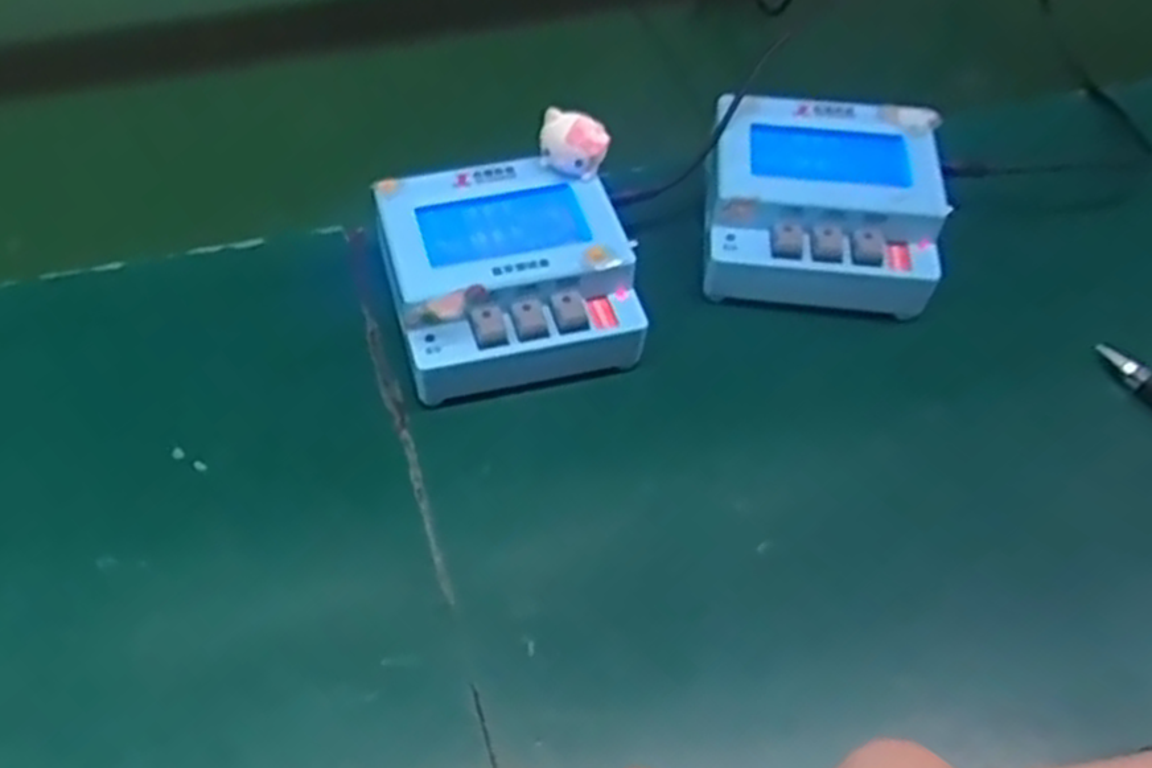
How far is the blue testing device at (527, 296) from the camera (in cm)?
43.6
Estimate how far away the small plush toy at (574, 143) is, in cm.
43.1
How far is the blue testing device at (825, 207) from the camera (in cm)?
45.9
